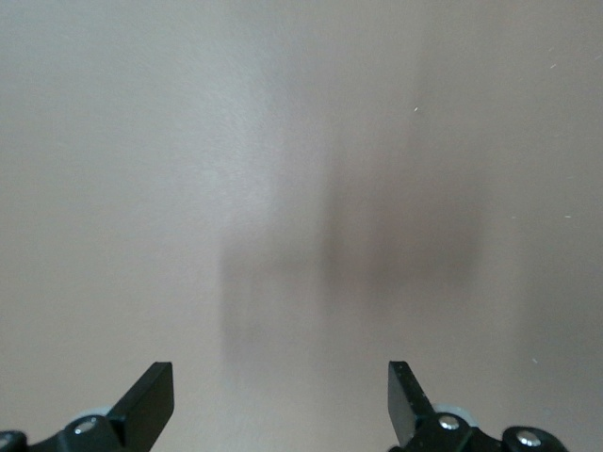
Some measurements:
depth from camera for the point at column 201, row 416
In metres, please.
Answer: roughly 0.259 m
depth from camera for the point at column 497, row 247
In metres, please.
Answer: roughly 0.239 m
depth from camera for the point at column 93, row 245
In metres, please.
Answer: roughly 0.239 m
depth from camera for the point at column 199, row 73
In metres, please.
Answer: roughly 0.222 m
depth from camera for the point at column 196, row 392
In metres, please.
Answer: roughly 0.256 m
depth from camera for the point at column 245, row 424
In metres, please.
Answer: roughly 0.260 m
